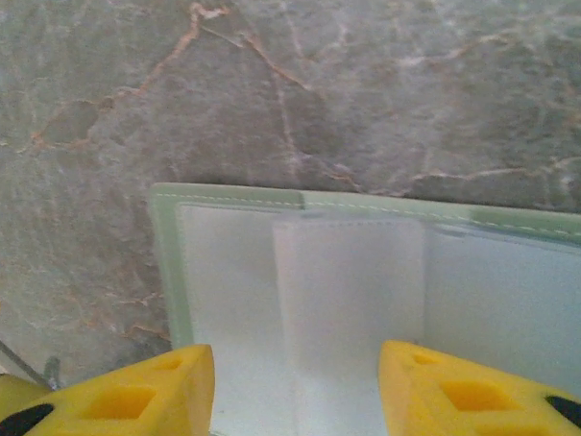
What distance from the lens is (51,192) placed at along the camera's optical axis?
0.192 meters

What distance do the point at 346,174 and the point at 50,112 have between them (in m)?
0.149

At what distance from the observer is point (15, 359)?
306 millimetres

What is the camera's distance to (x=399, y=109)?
0.285 ft

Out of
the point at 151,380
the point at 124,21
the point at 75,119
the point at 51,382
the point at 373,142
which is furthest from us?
the point at 51,382

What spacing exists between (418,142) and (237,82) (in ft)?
0.182

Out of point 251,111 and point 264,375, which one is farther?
point 264,375

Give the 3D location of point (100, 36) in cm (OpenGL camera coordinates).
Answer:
(-7.0, 6.7, -13.8)

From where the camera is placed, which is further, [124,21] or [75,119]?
[75,119]

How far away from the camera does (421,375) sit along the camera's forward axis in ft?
0.234

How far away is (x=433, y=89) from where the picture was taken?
8.2cm

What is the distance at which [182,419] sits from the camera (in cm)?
7.1

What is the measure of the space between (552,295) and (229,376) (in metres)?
0.117

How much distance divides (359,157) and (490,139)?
0.098ft

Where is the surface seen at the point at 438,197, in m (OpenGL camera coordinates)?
(0.035, 0.005, -0.088)

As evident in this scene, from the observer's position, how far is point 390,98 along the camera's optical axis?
0.087 meters

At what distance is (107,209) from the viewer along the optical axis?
0.167m

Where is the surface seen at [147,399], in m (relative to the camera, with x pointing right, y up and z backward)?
(-0.027, -0.034, -0.071)

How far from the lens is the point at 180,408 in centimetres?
7.0

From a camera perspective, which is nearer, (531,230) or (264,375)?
(531,230)

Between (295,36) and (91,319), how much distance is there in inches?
7.39

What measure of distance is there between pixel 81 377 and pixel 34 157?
0.142 metres

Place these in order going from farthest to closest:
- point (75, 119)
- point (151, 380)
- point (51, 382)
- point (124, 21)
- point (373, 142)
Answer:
1. point (51, 382)
2. point (75, 119)
3. point (124, 21)
4. point (373, 142)
5. point (151, 380)
